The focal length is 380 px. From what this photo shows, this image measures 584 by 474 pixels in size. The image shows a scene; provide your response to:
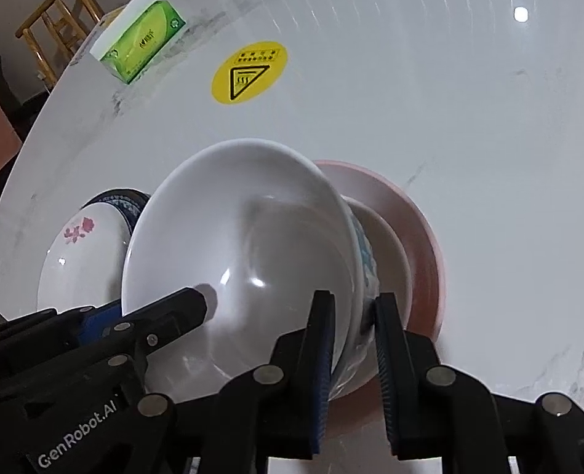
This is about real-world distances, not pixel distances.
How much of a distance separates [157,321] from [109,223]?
26.3 cm

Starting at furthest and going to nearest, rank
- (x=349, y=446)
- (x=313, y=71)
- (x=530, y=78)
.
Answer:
(x=313, y=71), (x=530, y=78), (x=349, y=446)

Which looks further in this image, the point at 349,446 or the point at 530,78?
the point at 530,78

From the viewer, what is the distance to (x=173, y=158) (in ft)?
1.293

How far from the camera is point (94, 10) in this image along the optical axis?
1.171 m

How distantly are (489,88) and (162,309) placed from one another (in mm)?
295

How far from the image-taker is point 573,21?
253 mm

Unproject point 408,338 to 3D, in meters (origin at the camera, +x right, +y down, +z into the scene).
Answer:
(0.030, 0.028, 0.095)

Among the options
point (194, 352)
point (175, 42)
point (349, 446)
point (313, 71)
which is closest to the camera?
point (194, 352)

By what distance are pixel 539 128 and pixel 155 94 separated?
45.9 centimetres

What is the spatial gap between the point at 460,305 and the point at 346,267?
0.357ft

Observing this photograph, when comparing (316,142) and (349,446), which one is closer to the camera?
(349,446)

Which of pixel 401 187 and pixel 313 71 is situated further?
pixel 313 71

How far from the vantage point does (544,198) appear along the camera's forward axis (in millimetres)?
223

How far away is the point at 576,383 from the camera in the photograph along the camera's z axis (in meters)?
0.174

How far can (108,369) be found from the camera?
0.325 feet

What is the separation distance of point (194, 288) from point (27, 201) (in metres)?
0.559

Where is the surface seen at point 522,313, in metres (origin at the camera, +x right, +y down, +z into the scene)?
(0.145, 0.053, 0.206)

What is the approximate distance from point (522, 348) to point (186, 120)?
0.400 metres

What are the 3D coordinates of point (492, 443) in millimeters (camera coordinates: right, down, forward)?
(34, 39, 54)

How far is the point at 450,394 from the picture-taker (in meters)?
0.069

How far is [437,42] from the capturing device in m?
0.310

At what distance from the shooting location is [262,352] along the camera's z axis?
0.177m
